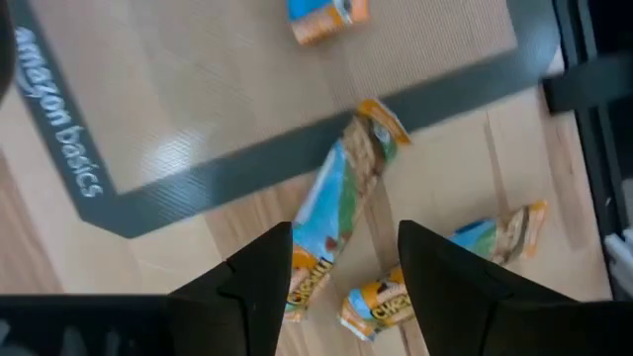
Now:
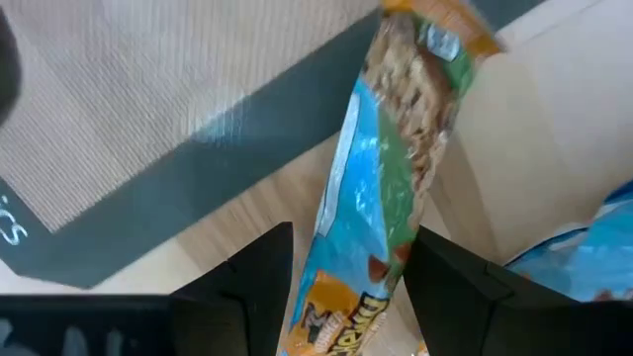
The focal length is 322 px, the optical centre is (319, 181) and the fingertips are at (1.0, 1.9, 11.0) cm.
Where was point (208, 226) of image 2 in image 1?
[226, 210]
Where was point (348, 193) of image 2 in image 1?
[321, 201]
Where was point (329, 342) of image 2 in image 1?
[294, 286]
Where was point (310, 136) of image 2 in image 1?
[302, 166]
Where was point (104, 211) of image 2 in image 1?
[160, 187]
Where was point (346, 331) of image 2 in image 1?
[306, 280]
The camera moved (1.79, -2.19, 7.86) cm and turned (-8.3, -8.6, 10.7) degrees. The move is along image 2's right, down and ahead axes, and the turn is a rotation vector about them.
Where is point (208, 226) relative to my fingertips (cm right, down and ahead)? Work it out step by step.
Match in image 1: (226, 210)
Lens distortion: small
With the camera's turn undone = (226, 210) rotated by (8.3, 8.6, -10.7) degrees = (279, 175)
Shift in x = 279 - 208 = 71 px
Pixels from centre = 279 - 319 = -40 px
Depth = (focal length * move right - pixels from centre * move ahead) / shift = (322 * 1.79 - (-40) * 7.86) / 71 = (576.38 - (-314.4)) / 71 = 890.78 / 71 = 12.5 cm
Right of the camera = (x - centre x) * depth / focal length = (208 - 319) * 12.5 / 322 = -4.3 cm
Down from the camera = (y - centre y) * depth / focal length = (226 - 181) * 12.5 / 322 = 1.7 cm
Offset = (right, down, depth) - fingertips = (-4.3, 1.7, 12.5) - (1.0, 1.9, 11.0) = (-5.3, -0.2, 1.5) cm
Between the fingers? no
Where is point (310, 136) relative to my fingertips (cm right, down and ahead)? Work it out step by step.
Match in image 1: (302, 166)
Lens distortion: small
With the camera's turn undone = (302, 166) rotated by (8.3, 8.6, -10.7) degrees = (343, 118)
Shift in x = 343 - 310 = 33 px
Pixels from centre = 343 - 319 = 24 px
Depth = (focal length * move right - pixels from centre * move ahead) / shift = (322 * 1.79 - 24 * 7.86) / 33 = (576.38 - 188.64) / 33 = 387.74 / 33 = 11.7 cm
Right of the camera = (x - centre x) * depth / focal length = (310 - 319) * 11.7 / 322 = -0.3 cm
Down from the camera = (y - centre y) * depth / focal length = (136 - 181) * 11.7 / 322 = -1.6 cm
Offset = (right, down, depth) - fingertips = (-0.3, -1.6, 11.7) - (1.0, 1.9, 11.0) = (-1.3, -3.5, 0.7) cm
Between the fingers? no
